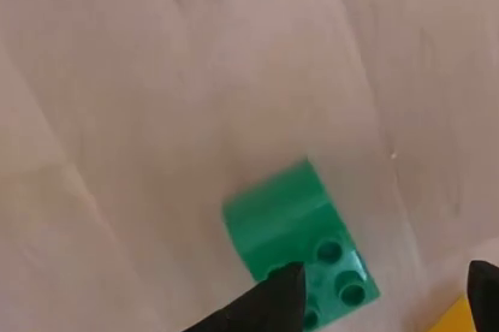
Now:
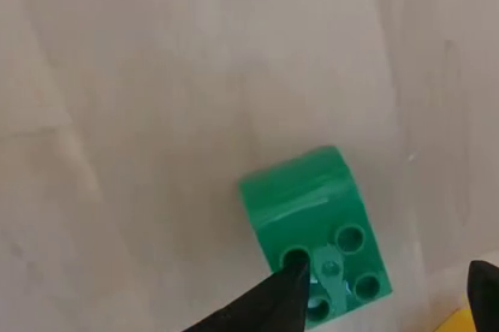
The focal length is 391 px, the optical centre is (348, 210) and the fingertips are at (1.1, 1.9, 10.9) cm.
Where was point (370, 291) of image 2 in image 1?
[356, 298]
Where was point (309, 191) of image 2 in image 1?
[284, 215]
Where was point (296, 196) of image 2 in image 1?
[272, 220]
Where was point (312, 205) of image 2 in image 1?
[288, 227]
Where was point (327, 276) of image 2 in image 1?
[313, 287]
